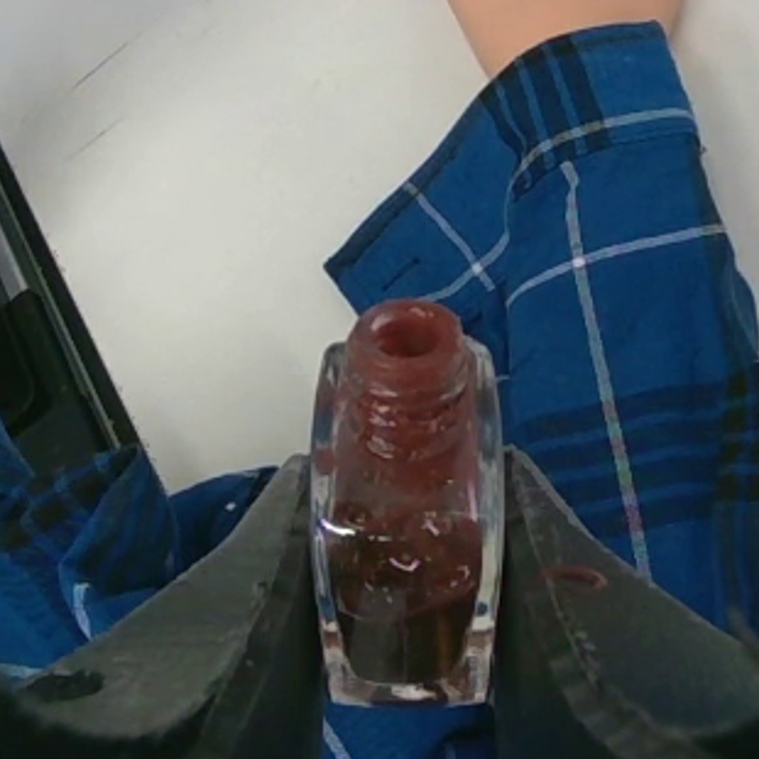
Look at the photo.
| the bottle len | 1.8 inches |
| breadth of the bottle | 0.8 inches |
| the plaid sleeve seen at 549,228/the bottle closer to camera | the bottle |
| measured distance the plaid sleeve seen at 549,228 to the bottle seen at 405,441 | 8.5 inches |
